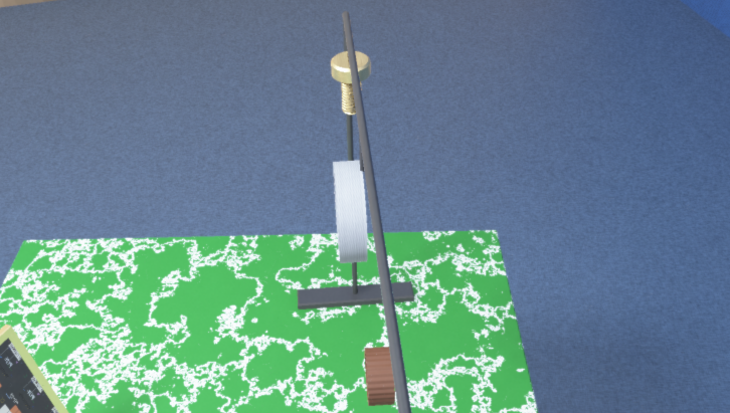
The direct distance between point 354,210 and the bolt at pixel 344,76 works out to 0.150 m.
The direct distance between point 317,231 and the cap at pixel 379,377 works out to 1.760 m.
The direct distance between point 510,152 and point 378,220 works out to 2.048 m.
